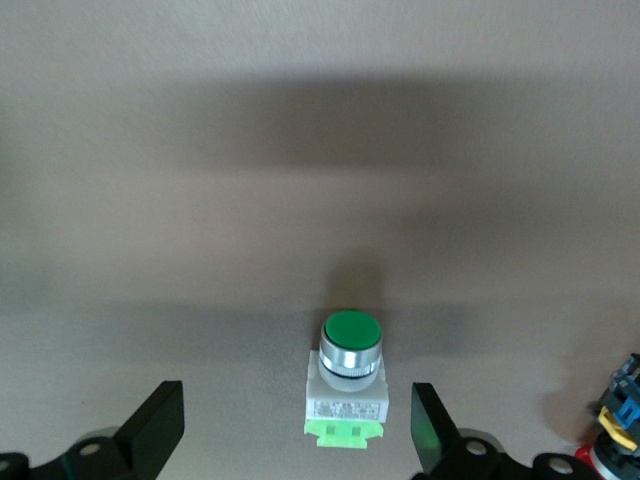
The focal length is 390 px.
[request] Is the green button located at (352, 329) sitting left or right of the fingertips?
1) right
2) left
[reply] 1
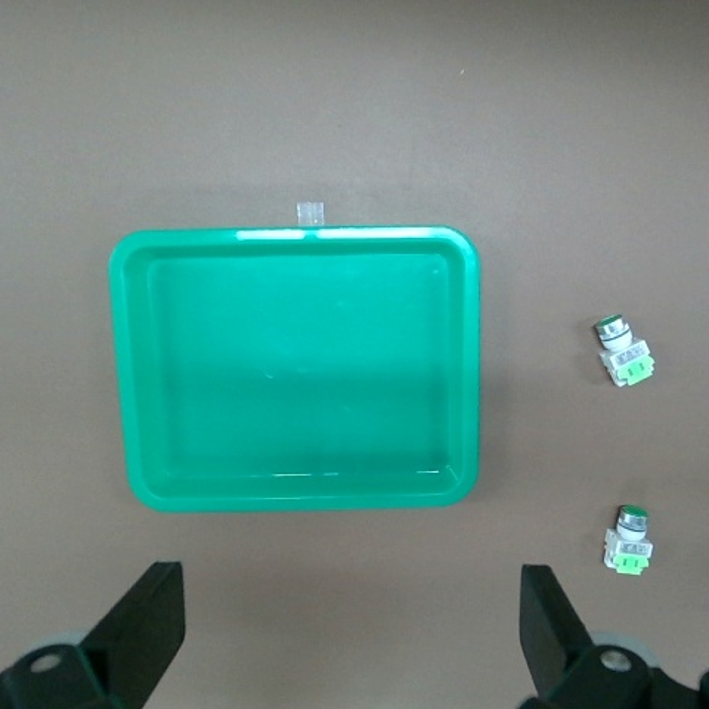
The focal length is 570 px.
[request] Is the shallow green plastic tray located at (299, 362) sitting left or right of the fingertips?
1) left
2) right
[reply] 1
